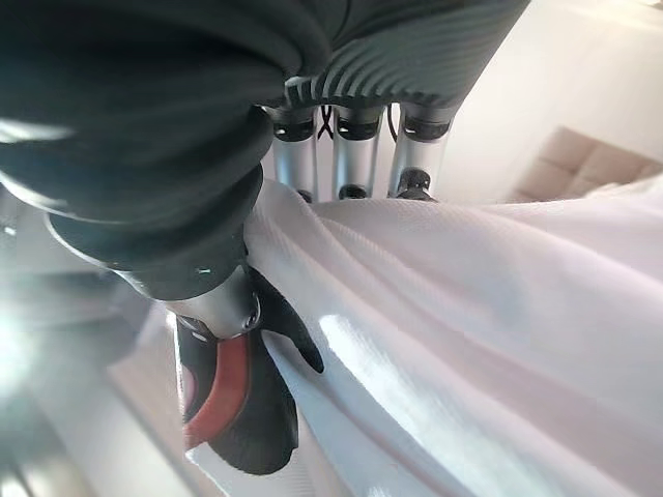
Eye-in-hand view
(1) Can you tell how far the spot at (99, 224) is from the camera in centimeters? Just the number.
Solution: 6.5
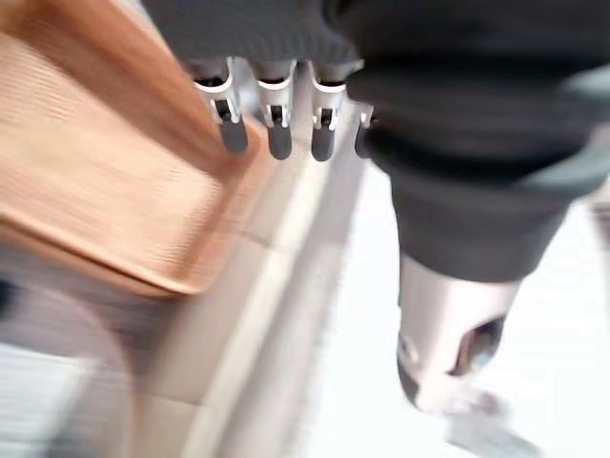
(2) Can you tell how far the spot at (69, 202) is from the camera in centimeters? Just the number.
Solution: 42.9
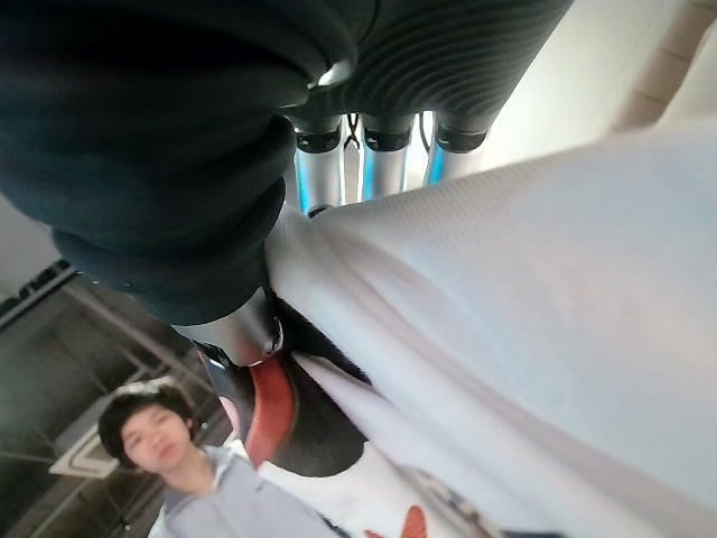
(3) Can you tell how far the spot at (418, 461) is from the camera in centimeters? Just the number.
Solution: 10.1
